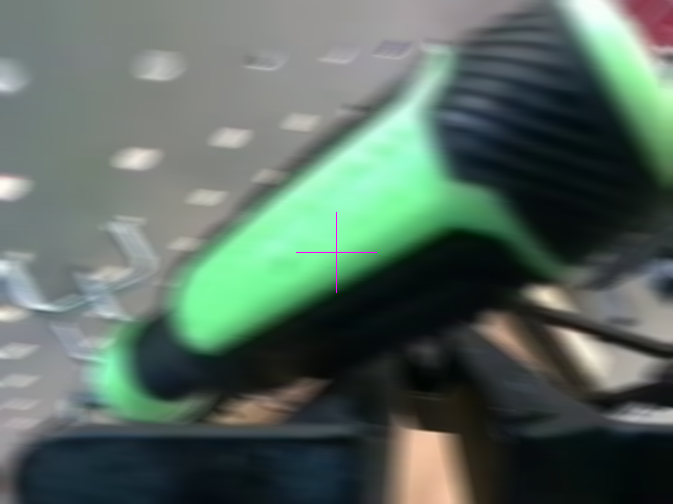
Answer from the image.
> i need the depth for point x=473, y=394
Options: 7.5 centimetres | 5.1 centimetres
7.5 centimetres
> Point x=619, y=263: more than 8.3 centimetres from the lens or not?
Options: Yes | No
Yes
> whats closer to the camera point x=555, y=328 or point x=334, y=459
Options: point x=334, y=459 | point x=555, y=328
point x=334, y=459
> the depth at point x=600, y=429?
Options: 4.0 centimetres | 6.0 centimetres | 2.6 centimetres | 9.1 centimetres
4.0 centimetres
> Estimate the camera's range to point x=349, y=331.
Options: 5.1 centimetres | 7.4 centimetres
7.4 centimetres
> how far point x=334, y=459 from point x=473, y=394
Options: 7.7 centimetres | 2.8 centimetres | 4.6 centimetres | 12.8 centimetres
4.6 centimetres
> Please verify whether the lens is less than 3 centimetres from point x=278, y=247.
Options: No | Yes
No
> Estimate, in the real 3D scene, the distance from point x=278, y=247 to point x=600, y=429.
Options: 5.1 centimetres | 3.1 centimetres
5.1 centimetres
